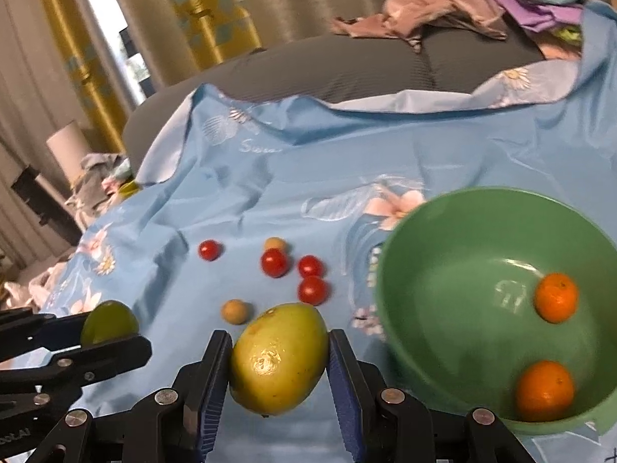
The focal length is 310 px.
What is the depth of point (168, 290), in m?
0.390
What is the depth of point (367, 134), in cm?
55.1
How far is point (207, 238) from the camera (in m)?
0.429
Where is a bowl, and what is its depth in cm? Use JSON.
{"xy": [428, 240], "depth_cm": 24.2}
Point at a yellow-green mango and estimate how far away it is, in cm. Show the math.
Pixel: (279, 359)
Endpoints: (242, 332), (317, 383)
Size in the image = √((317 - 242)² + (383 - 332)²) = 91 px
Actual size ≈ 3.2 cm
Depth = focal length × actual size / size in the image = 310 × 3.2 / 91 = 10.9 cm
